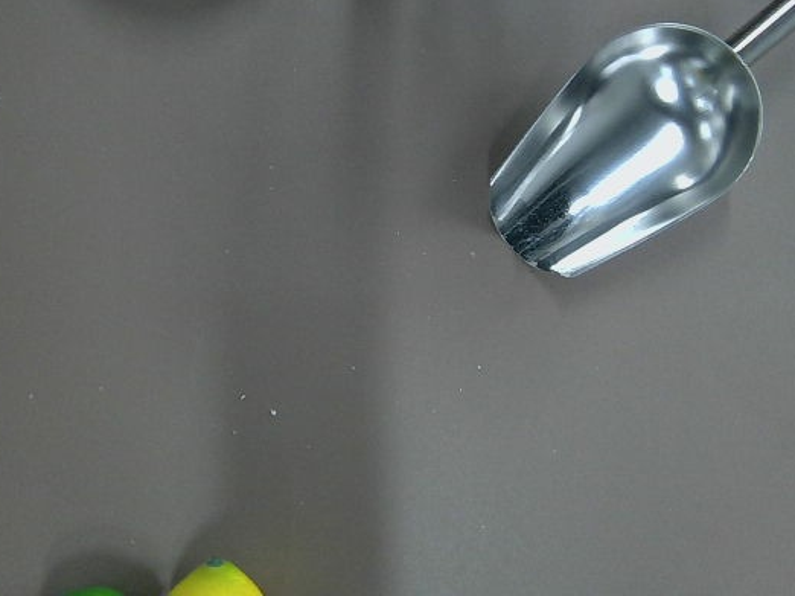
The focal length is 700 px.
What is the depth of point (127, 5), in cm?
41.9
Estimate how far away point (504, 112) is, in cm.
40.7
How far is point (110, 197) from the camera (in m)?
0.411
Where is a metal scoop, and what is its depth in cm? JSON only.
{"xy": [651, 131], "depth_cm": 38.0}
